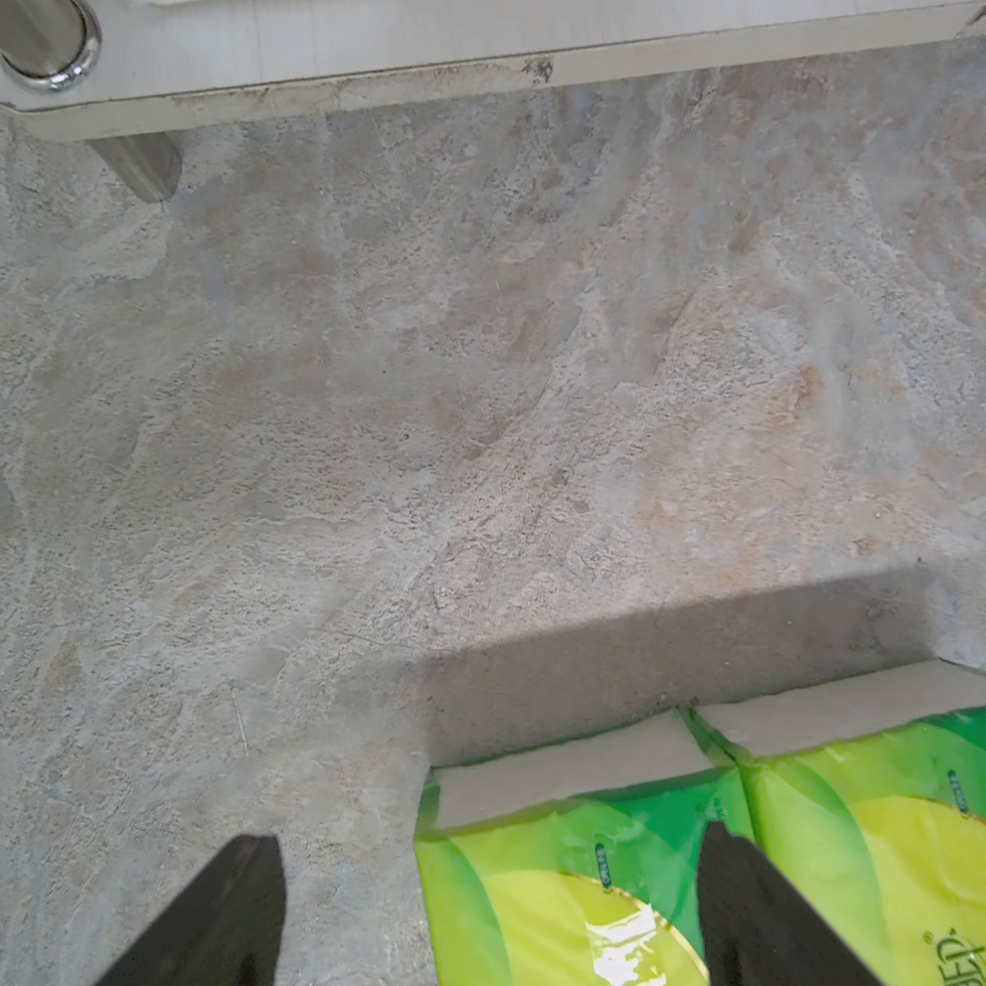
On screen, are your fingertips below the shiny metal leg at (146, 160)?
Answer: Yep.
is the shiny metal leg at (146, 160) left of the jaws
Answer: Yep.
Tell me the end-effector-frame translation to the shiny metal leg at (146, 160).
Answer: 0.127 m left; 0.074 m up; 0.201 m forward.
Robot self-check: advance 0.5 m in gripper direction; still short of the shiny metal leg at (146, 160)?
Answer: Nope.
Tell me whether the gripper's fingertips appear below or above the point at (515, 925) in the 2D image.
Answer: Above.
